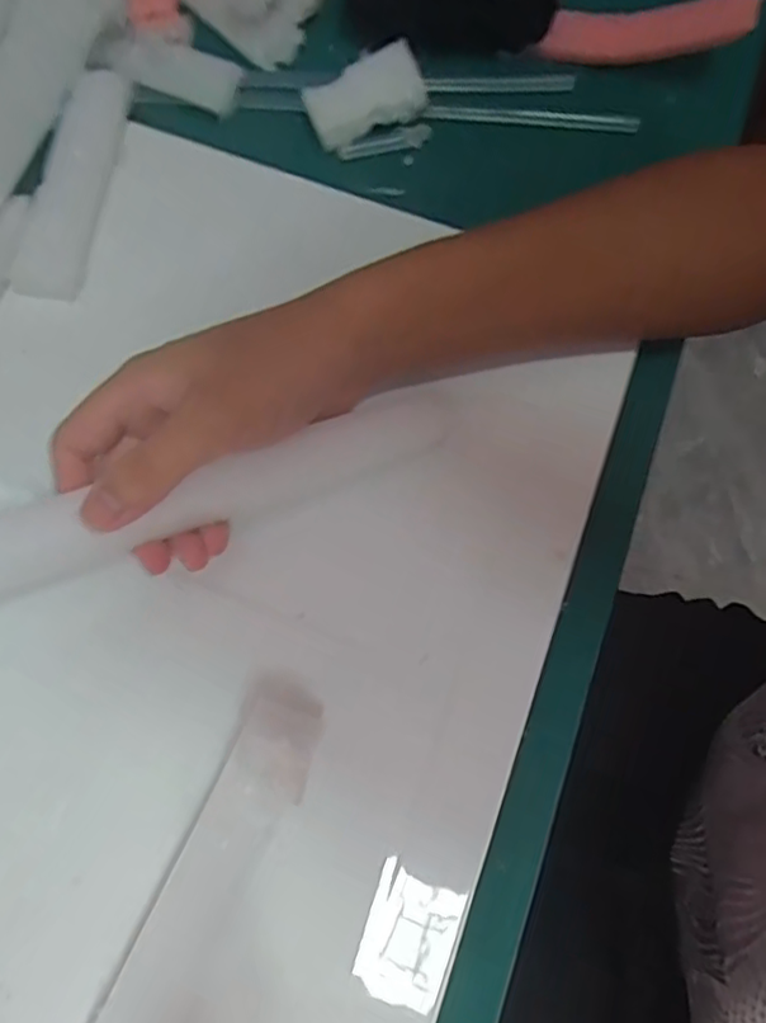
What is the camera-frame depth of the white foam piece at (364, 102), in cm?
36.2
